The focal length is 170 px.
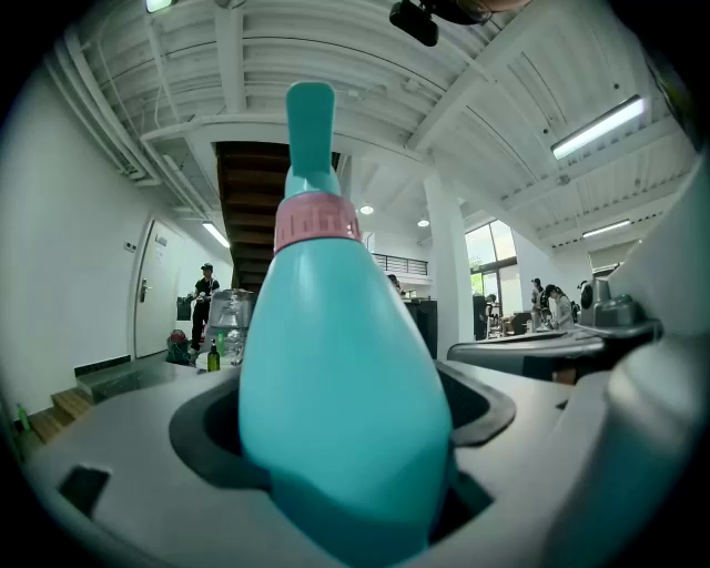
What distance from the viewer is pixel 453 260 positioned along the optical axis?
4.230 ft

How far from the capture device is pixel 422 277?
7110mm

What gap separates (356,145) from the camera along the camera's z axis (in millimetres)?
1276

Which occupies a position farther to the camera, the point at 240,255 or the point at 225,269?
the point at 225,269

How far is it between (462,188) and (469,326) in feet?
5.45

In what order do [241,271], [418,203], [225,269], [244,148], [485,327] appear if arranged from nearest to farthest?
[244,148]
[485,327]
[241,271]
[225,269]
[418,203]

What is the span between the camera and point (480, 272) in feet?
19.92

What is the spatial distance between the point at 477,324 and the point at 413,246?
19.320 ft

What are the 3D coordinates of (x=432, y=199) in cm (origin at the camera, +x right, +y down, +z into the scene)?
(80.0, -87.4, 154.2)

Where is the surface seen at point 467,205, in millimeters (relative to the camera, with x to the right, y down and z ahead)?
(4385, -3024, 5466)

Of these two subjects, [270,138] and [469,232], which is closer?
[270,138]

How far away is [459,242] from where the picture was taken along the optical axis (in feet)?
4.38

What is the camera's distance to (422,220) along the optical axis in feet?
23.13

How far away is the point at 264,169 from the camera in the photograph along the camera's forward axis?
4.999 ft

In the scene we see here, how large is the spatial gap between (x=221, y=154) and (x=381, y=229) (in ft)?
20.16

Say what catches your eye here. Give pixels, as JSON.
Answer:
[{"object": "spray bottle", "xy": [340, 401]}]

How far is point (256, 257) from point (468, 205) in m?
7.15

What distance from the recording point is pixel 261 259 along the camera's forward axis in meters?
2.28
